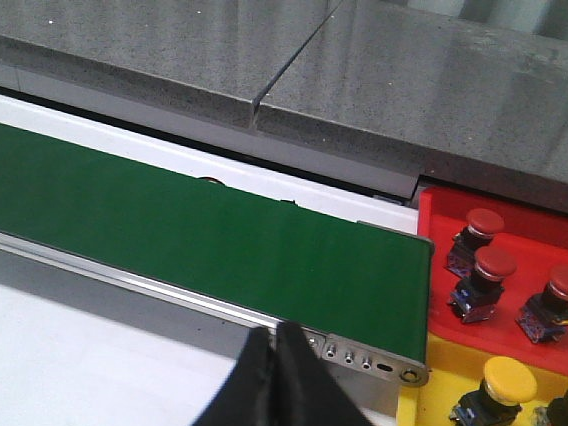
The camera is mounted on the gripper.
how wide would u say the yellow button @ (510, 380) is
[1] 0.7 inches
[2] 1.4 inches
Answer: [2] 1.4 inches
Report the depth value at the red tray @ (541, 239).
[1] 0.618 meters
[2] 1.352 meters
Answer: [1] 0.618 meters
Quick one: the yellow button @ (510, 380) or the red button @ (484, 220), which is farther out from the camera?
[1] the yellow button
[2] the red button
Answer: [2] the red button
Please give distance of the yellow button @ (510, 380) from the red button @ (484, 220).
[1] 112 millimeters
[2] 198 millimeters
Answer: [2] 198 millimeters
